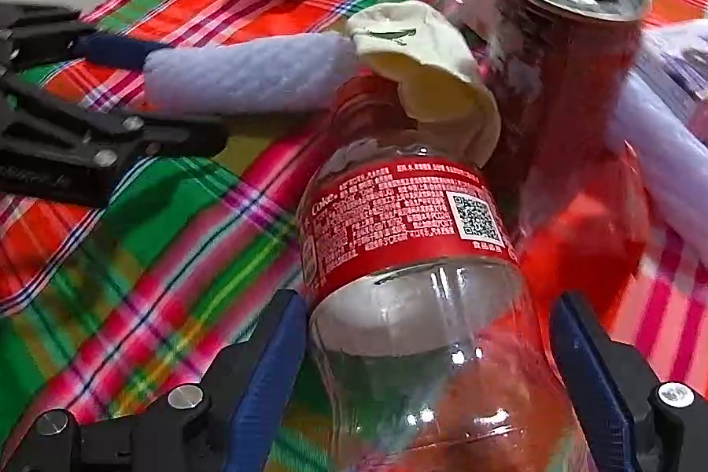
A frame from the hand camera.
Suppose a detector swapped the horizontal pixel positions of the red can near (x=560, y=76) and the cream paper wrapper near (x=426, y=68), with x growing rightward. Would the x-value it gives the cream paper wrapper near (x=426, y=68) be too large or too small? Answer in JSON.
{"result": "too large"}

If a spotlight crossed the photo starting at the left edge, would it light the red can near (x=560, y=76) before or after lighting the centre? Answer in JSON.
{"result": "after"}

